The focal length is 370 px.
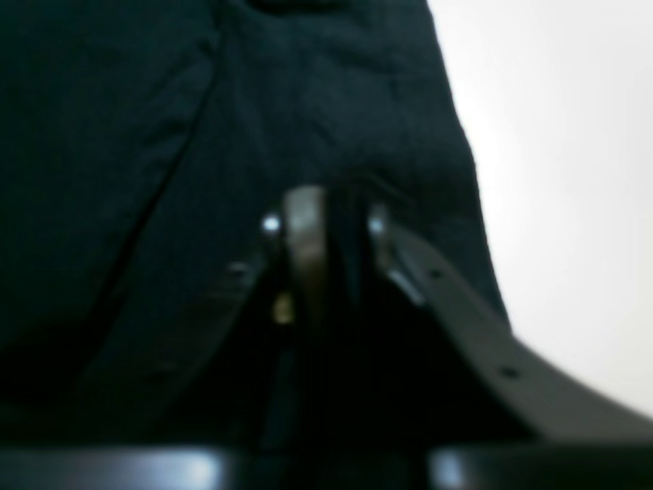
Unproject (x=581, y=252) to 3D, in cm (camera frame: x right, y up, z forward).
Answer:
(9.3, -0.3, 13.2)

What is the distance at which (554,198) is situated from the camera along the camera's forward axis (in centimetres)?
14.0

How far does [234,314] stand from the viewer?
74 mm

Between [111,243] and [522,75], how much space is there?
0.19m

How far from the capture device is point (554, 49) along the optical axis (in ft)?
0.54

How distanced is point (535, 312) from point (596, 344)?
21mm

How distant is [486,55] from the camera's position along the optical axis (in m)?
0.17

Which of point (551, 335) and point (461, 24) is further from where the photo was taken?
point (461, 24)

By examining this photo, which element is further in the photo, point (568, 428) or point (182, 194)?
point (182, 194)

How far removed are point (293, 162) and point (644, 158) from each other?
0.14 m

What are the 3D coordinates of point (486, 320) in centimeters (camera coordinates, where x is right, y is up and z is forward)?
(3.0, -1.4, 6.9)

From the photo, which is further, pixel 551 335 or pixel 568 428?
pixel 551 335

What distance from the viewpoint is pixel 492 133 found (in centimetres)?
15.5

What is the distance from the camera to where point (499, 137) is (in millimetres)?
154

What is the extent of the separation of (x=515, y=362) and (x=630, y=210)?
0.12 m

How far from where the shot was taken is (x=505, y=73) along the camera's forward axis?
164 millimetres

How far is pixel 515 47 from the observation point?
0.17m

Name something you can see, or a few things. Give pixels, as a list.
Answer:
- t-shirt (108, 137)
